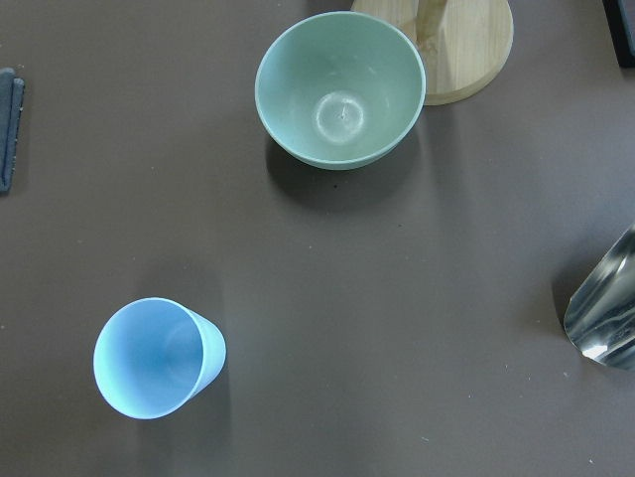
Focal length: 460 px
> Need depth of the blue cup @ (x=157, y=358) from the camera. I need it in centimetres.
Depth: 37.3 cm.
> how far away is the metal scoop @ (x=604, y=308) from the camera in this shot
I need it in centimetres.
It's about 33.9 cm away.
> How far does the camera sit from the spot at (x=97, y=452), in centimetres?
Somewhere near 36.9 cm.
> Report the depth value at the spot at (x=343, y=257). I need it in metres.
Depth: 0.387 m.
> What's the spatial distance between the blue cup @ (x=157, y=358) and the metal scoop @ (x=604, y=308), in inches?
approx 13.7 in
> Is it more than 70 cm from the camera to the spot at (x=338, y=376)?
no
